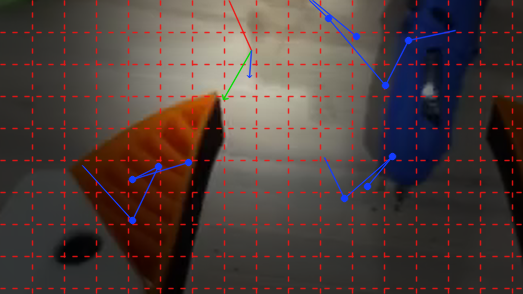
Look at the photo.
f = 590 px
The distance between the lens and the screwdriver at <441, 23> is 13.5 inches.
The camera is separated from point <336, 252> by 17.6 inches.
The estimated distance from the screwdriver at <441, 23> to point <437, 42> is 0.5 inches.
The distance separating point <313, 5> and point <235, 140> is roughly 4.3 inches.
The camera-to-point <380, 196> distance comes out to 16.9 inches.
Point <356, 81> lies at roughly 15.7 inches from the camera.
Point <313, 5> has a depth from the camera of 15.0 inches.
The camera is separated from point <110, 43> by 15.6 inches.
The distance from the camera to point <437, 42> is 13.6 inches.
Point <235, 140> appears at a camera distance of 16.4 inches.
